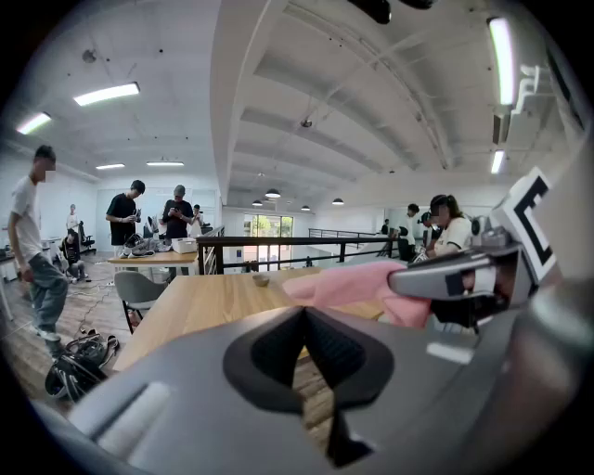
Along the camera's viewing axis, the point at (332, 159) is 5.20 m out.
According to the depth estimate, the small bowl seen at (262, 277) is 0.91 m from the camera.
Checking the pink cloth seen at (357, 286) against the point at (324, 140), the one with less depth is the pink cloth seen at (357, 286).
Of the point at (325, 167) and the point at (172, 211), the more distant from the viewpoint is the point at (325, 167).
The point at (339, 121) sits 2.98 m from the camera.
